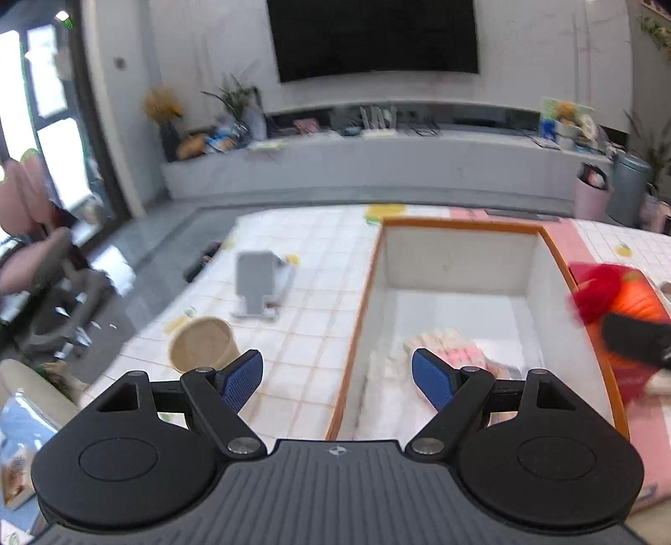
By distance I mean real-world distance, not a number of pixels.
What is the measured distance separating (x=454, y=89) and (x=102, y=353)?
2224 mm

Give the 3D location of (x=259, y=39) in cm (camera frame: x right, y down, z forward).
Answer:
(-48.6, -153.8, 151.7)

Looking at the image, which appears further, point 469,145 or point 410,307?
point 469,145

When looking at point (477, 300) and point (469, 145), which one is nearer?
point (477, 300)

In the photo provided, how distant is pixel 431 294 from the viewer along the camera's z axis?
412 millimetres

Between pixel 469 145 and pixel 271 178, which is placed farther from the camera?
pixel 271 178

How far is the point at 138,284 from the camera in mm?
1351

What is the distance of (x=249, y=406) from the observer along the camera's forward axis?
311 millimetres

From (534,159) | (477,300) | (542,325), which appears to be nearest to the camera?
(542,325)

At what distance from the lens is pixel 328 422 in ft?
0.942

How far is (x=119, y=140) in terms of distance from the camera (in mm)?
1751

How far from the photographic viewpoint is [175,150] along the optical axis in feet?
6.631

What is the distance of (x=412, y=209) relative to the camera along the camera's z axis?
24.56 inches

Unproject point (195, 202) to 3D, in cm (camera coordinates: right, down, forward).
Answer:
(-103.0, -57.0, 208.2)

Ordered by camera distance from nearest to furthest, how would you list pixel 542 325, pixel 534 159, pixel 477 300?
pixel 542 325
pixel 477 300
pixel 534 159

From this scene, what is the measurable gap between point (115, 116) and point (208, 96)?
74.7 centimetres

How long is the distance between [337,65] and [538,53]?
1.212m

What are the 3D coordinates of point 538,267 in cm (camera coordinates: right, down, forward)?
(24.6, -1.6, 32.4)

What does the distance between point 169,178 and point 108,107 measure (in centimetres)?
78.7

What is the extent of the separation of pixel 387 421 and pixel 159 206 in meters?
2.544

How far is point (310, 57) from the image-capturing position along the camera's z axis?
1.480 meters

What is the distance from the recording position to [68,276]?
117.7cm

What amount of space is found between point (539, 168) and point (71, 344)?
2.511 meters
